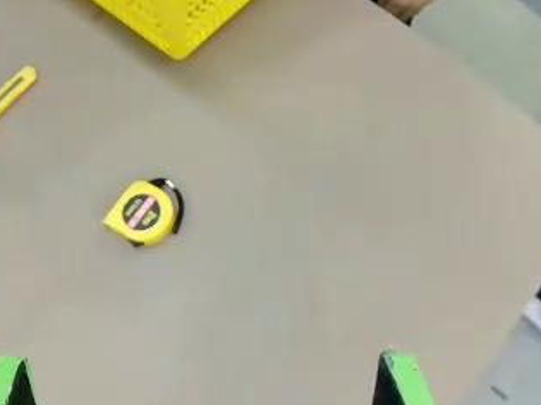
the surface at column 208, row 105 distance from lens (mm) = 672
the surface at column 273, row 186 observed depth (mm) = 640
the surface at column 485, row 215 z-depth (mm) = 638
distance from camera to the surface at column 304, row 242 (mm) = 620
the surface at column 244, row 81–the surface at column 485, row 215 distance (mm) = 299
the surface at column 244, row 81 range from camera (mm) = 684
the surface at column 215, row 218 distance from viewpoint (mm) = 625
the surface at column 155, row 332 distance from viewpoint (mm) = 581
